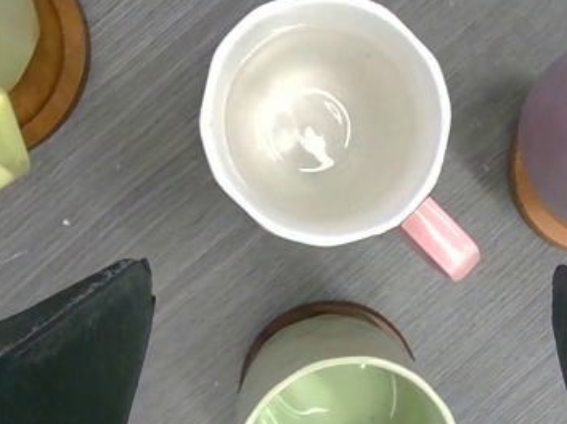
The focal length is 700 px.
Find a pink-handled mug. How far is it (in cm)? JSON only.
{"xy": [325, 106], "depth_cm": 33.7}
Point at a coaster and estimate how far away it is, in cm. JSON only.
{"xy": [47, 92], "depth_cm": 32.3}
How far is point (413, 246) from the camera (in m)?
0.26
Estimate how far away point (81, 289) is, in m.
0.12
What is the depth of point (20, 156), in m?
0.26
